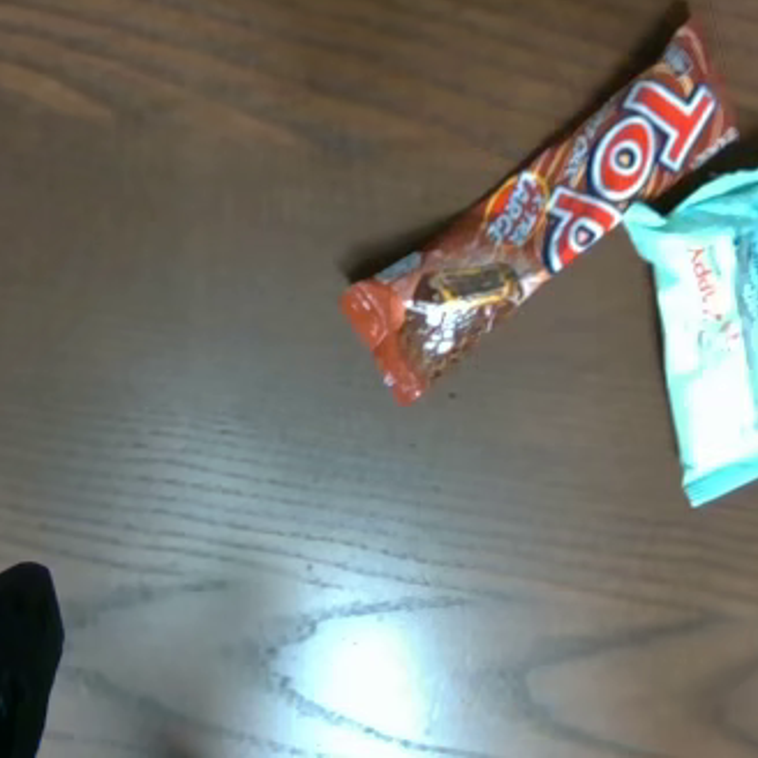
What is the Euclidean distance from the gripper fingertips to the teal packet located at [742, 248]? Reply in plain English.
Straight-line range from the fingertips to the teal packet: 232 millimeters.
